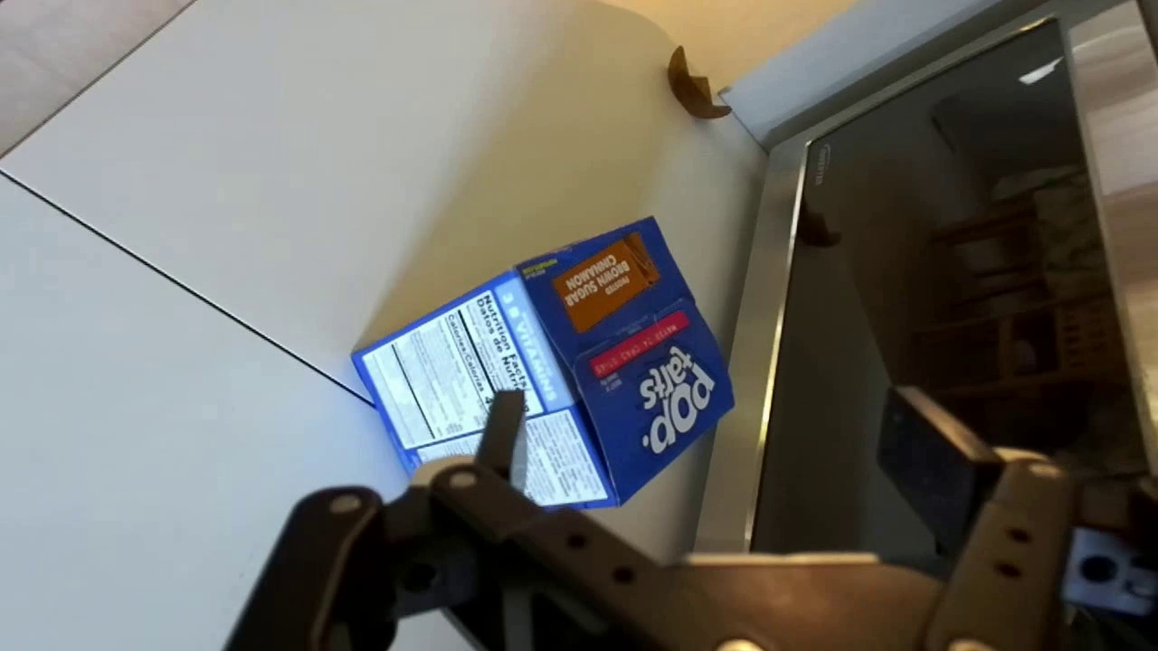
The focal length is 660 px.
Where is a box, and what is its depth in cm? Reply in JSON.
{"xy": [581, 331], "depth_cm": 24.7}
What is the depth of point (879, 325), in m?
0.414
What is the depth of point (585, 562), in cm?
8.7
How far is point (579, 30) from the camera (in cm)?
51.6
